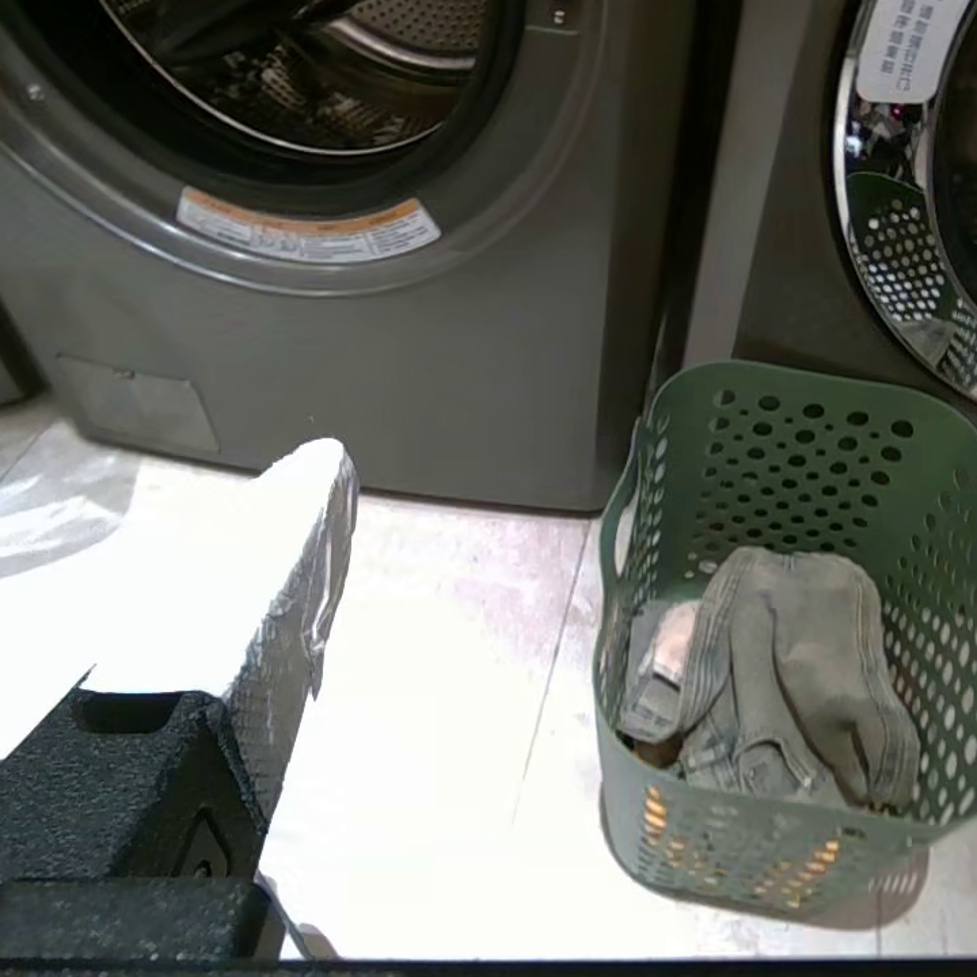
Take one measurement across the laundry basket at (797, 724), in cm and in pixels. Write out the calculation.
True span: about 45.7 cm
Endpoints: (767, 911), (852, 382)
Span in pixels = sqrt((852 - 767)^2 + (911 - 382)^2) = 536 px
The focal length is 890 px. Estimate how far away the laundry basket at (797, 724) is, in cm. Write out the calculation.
Depth = focal length * true span / span in pixels = 890 * 45.7 / 536 = 75.9 cm
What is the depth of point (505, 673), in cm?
90.7
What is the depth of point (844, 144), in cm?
62.2
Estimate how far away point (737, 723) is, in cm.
76.0
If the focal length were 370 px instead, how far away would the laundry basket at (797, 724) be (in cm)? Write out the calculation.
Depth = focal length * true span / span in pixels = 370 * 45.7 / 536 = 31.5 cm
